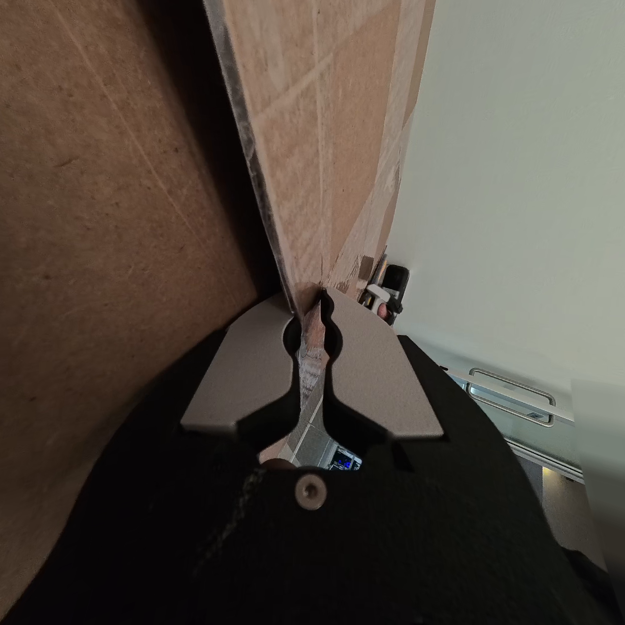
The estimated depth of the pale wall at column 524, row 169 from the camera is 850mm.
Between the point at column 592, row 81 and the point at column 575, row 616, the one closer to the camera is the point at column 575, row 616.
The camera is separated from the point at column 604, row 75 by 647mm.
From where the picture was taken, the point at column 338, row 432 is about 72mm away.
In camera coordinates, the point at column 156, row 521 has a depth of 44mm.
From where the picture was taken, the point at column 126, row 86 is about 46mm away.
